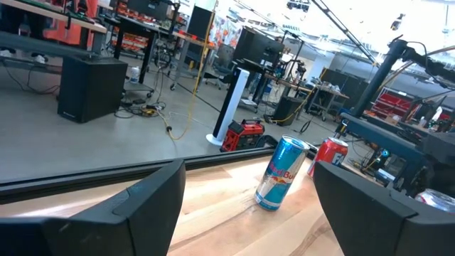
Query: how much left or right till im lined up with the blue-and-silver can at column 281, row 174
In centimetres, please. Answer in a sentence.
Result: To line the gripper up with the blue-and-silver can at column 281, row 174, it needs to move 7.6 centimetres to the right.
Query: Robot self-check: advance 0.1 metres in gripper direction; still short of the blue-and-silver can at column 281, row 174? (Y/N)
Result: Y.
